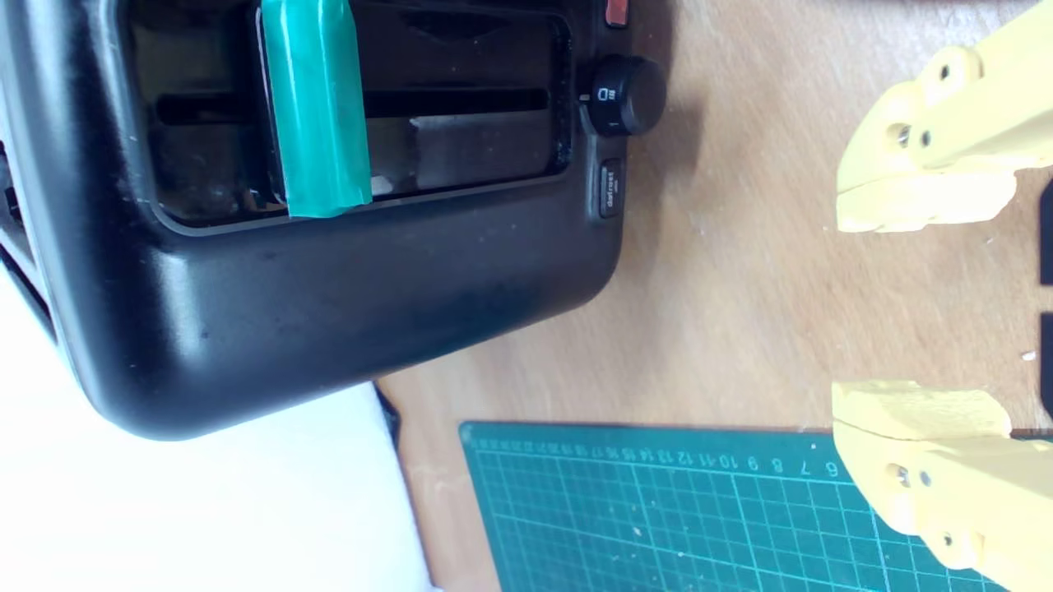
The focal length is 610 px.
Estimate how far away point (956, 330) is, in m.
0.253
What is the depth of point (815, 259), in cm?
28.9
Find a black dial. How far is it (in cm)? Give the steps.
Location: (625, 94)
Edge pixels: (590, 94), (664, 99)
Span in the image = sqrt((664 - 590)^2 + (99 - 94)^2) = 74 px
Physical span ≈ 3.5 cm
Depth = focal length * physical span / span in the image = 610 * 3.5 / 74 = 28.9 cm
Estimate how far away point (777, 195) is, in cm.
29.5
